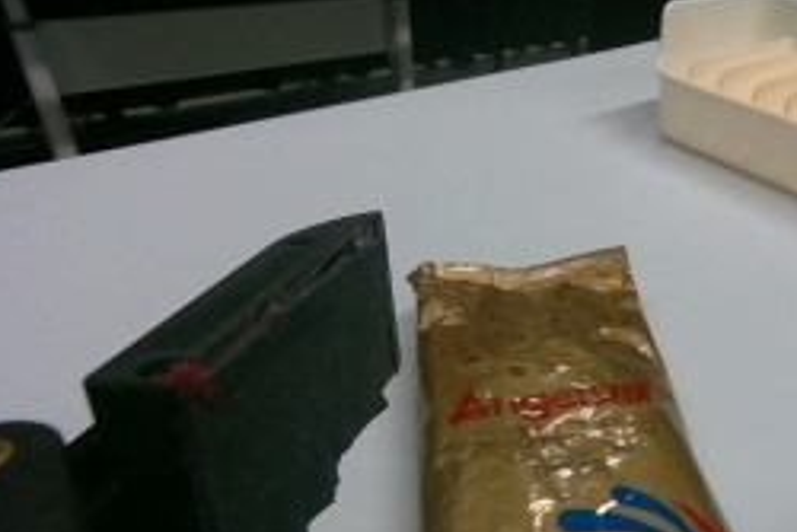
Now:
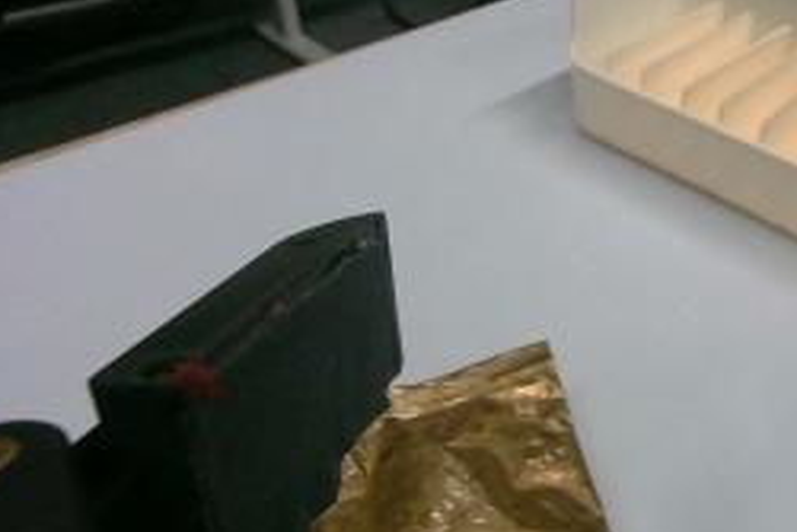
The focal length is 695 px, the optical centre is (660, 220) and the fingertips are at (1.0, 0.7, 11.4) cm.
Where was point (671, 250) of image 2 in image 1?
[737, 220]
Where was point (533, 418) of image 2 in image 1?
[609, 299]
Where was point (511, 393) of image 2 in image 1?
[591, 281]
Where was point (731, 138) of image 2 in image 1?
[794, 124]
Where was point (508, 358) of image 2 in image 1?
[588, 258]
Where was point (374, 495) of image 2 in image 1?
[474, 329]
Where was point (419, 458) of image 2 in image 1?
[513, 312]
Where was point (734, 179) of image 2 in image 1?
out of view
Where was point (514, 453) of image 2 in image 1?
[592, 317]
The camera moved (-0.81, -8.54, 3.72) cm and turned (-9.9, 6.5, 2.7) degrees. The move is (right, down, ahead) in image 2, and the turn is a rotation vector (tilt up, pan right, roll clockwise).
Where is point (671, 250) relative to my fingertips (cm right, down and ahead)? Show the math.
Match in image 1: (737, 220)
Lens distortion: small
With the camera's turn undone = (737, 220) rotated by (9.9, -6.5, -2.7) degrees = (655, 97)
Parallax in y = 97 - 250 = -153 px
Pixels from centre = 97 - 220 = -123 px
Depth = (focal length * move down - pixels from centre * move ahead) / parallax = (695 * (-8.54) - (-123) * 3.72) / (-153) = (-5935.3 - (-457.56)) / (-153) = -5477.74 / (-153) = 35.8 cm
Right of the camera = (x - centre x) * depth / focal length = (671 - 660) * 35.8 / 695 = 0.6 cm
Down from the camera = (y - centre y) * depth / focal length = (250 - 220) * 35.8 / 695 = 1.5 cm
From the fingertips = (right, down, depth) - fingertips = (0.6, 1.5, 35.8) - (1.0, 0.7, 11.4) = (-0.4, 0.8, 24.4) cm
Would closing now pinch that exact spot? no
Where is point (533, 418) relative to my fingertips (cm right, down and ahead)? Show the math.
Match in image 1: (609, 299)
Lens distortion: small
With the camera's turn undone = (609, 299) rotated by (9.9, -6.5, -2.7) degrees = (530, 183)
Parallax in y = 183 - 418 = -235 px
Pixels from centre = 183 - 220 = -37 px
Depth = (focal length * move down - pixels from centre * move ahead) / parallax = (695 * (-8.54) - (-37) * 3.72) / (-235) = (-5935.3 - (-137.64)) / (-235) = -5797.66 / (-235) = 24.7 cm
Right of the camera = (x - centre x) * depth / focal length = (533 - 660) * 24.7 / 695 = -4.5 cm
Down from the camera = (y - centre y) * depth / focal length = (418 - 220) * 24.7 / 695 = 7.0 cm
From the fingertips = (right, down, depth) - fingertips = (-4.5, 7.0, 24.7) - (1.0, 0.7, 11.4) = (-5.5, 6.3, 13.3) cm
Would closing now pinch that exact spot? no
